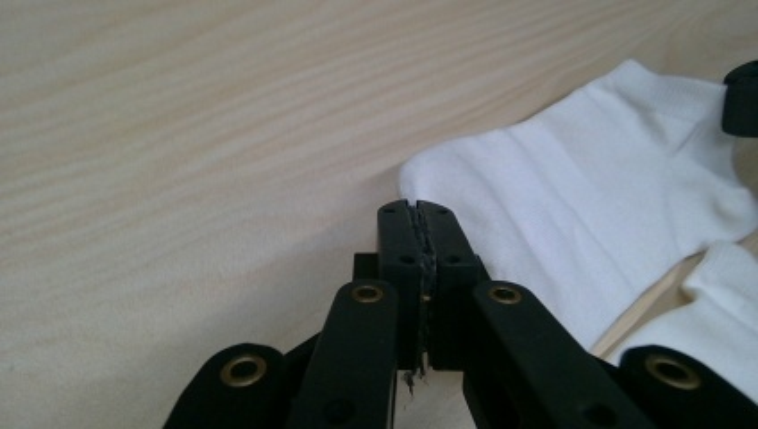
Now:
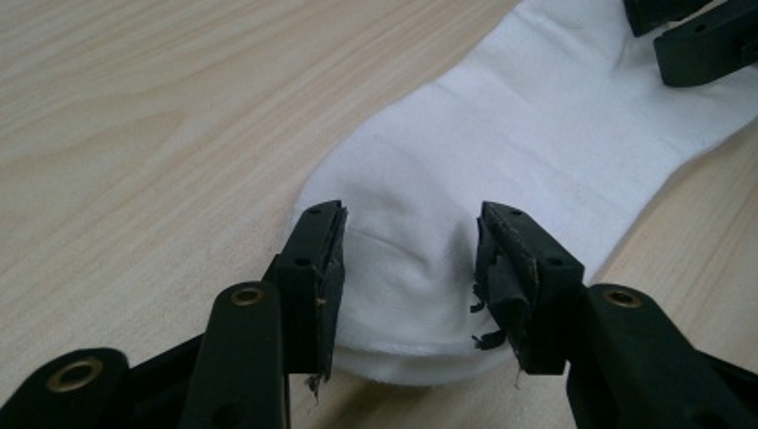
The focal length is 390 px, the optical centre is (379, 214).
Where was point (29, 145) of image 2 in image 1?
[206, 257]
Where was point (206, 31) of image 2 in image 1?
[379, 150]
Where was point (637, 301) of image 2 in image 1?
on the gripper
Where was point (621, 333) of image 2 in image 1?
on the gripper
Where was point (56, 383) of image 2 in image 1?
on the gripper
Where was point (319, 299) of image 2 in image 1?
on the gripper
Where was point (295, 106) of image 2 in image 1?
hidden
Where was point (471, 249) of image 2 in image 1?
out of view
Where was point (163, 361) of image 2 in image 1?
on the gripper
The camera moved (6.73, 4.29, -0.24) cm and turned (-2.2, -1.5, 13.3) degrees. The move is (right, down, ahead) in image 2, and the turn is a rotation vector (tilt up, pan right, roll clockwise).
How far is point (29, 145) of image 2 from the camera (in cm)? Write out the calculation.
Match in image 1: (206, 257)
Lens distortion: small
Without the rotation = (206, 257) rotated by (2.2, 1.5, -13.3) degrees = (231, 278)
Disparity in x = 231 − 29 = 202 px
Pixels from centre = 231 − 379 = -148 px
Depth = (focal length × move right − pixels from centre × move ahead) ÷ disparity = (390 × 6.73 − (-148) × (-0.24)) ÷ 202 = (2624.7 − 35.52) ÷ 202 = 2589.18 ÷ 202 = 12.8 cm
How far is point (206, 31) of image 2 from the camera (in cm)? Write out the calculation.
Match in image 1: (379, 150)
Lens distortion: small
Without the rotation = (379, 150) rotated by (2.2, 1.5, -13.3) degrees = (373, 135)
Disparity in x = 373 − 206 = 167 px
Pixels from centre = 373 − 379 = -6 px
Depth = (focal length × move right − pixels from centre × move ahead) ÷ disparity = (390 × 6.73 − (-6) × (-0.24)) ÷ 167 = (2624.7 − 1.44) ÷ 167 = 2623.26 ÷ 167 = 15.7 cm
